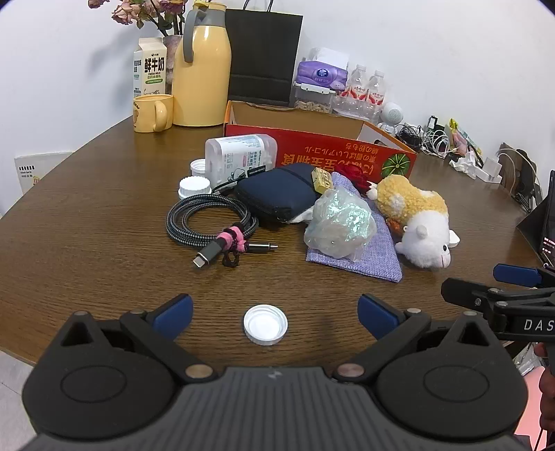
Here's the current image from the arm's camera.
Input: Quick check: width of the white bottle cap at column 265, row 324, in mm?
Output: 32 millimeters
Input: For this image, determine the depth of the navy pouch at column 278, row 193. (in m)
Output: 0.262 meters
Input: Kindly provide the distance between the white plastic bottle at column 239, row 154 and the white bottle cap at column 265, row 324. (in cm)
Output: 20.3 centimeters
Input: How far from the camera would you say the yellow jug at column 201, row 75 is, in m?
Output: 0.483 meters
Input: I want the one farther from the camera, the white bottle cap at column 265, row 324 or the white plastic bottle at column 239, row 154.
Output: The white plastic bottle
